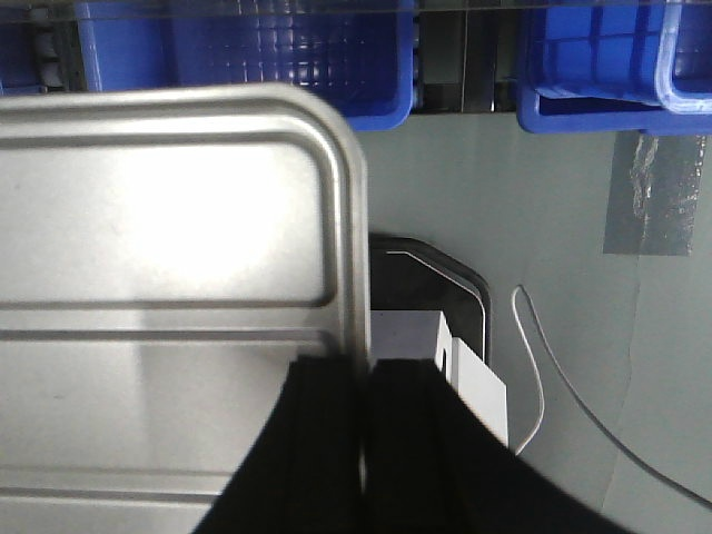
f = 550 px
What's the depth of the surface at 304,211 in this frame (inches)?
Roughly 4.7 in
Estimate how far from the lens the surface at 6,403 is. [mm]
Roughly 145 mm
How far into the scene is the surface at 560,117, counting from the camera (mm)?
Roughly 586 mm
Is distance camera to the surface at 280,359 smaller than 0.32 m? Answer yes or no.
Yes
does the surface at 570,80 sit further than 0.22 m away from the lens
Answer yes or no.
Yes
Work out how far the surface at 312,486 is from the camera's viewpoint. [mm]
Roughly 79 mm
